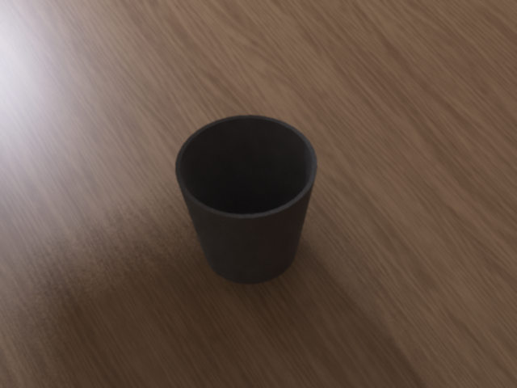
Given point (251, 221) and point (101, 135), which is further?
point (101, 135)

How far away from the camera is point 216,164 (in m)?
0.861

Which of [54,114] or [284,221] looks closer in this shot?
[284,221]

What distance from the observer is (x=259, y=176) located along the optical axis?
2.869 feet

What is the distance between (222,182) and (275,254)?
0.234 ft

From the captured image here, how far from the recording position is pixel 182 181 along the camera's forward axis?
80.9cm

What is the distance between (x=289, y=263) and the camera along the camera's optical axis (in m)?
0.860

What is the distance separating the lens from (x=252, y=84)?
3.245 feet

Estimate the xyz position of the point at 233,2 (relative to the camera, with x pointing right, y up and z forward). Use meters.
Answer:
(-0.020, 0.159, 1.057)

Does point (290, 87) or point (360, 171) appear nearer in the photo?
point (360, 171)

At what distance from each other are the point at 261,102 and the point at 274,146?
0.127 meters

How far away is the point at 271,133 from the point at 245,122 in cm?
1.8

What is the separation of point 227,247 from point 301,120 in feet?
0.573

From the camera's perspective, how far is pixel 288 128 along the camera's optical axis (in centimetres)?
83.8

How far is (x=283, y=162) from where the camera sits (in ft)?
2.814

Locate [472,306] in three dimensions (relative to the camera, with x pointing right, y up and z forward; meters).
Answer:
(0.140, -0.074, 0.839)

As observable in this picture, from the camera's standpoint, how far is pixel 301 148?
0.835 metres
